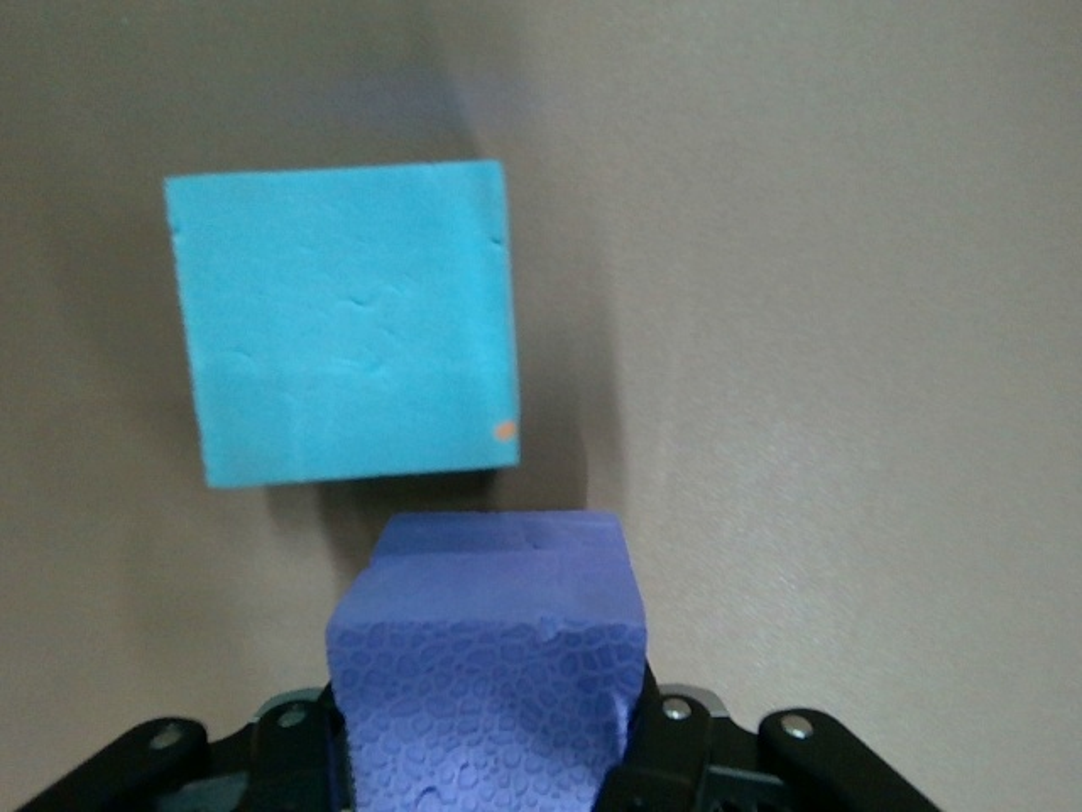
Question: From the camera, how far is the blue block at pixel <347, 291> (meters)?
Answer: 0.122 m.

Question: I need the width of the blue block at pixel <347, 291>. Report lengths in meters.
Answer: 0.061 m.

